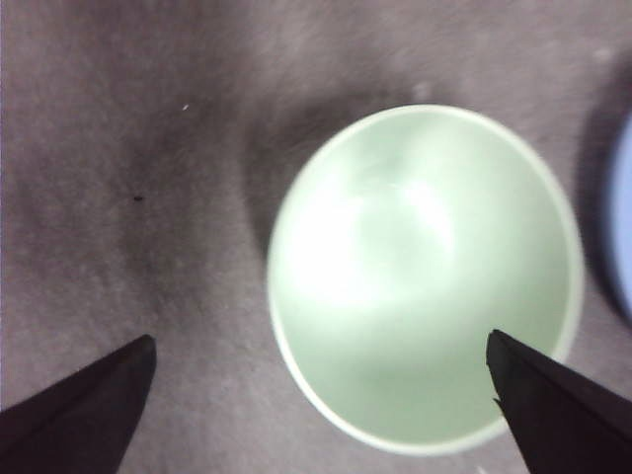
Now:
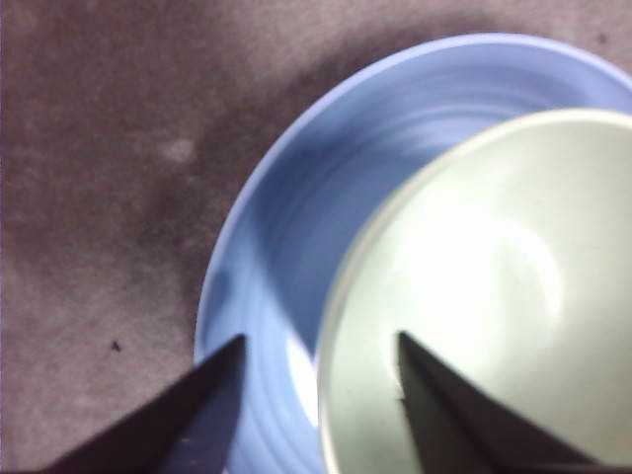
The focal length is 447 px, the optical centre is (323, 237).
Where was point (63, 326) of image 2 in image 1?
[530, 114]
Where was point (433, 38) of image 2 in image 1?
out of view
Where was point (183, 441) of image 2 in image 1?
on the gripper
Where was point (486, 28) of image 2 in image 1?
out of view
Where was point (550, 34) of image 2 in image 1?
out of view
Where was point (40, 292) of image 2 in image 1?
[529, 90]
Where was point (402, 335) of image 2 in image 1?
on the gripper
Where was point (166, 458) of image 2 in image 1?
on the gripper
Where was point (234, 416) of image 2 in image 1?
on the gripper
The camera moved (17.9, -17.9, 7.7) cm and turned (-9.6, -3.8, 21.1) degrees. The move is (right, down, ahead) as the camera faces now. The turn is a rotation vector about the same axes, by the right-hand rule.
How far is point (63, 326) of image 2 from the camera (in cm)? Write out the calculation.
Same point in image 1: (530, 114)
Lens distortion: small
Without the rotation = (530, 114) rotated by (9.6, 3.8, -21.1) degrees = (505, -57)
Parallax in x = 505 - 63 = 442 px
Pixels from centre = 505 - 323 = 182 px
Depth = (focal length · move right - pixels from centre · move ahead) / parallax = (447 · 17.9 - 182 · 7.7) / 442 = (8001.3 - 1401.4) / 442 = 6599.9 / 442 = 14.9 cm
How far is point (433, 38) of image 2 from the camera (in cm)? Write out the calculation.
Same point in image 1: out of view, so can't triangulate
Depth by eye ≈ 16.4 cm
